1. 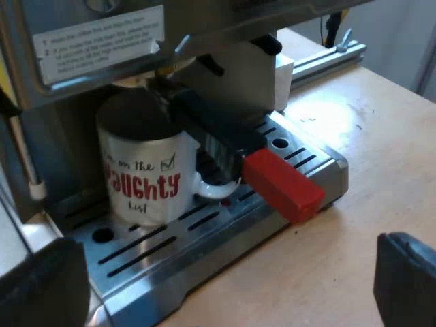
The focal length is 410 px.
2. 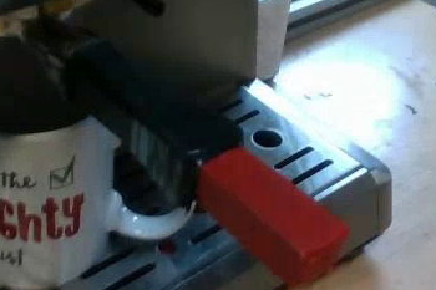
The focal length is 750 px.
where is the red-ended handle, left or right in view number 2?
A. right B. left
A
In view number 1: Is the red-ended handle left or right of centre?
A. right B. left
A
